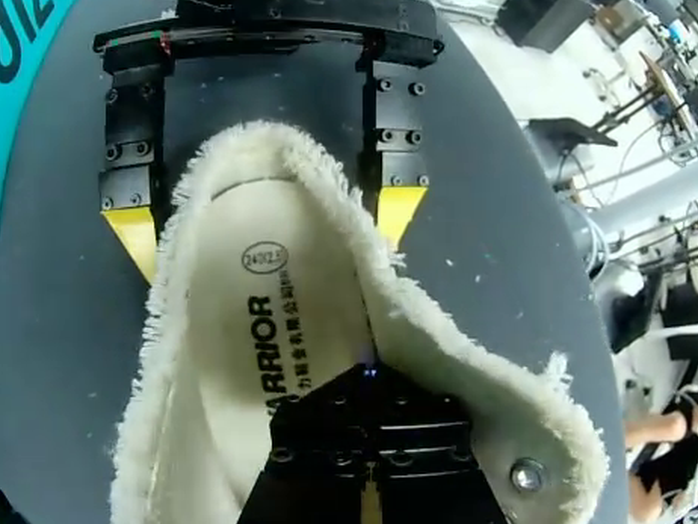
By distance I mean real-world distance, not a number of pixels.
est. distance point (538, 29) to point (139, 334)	218.9 cm
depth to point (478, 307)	15.9 cm
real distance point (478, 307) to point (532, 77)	200.0 cm
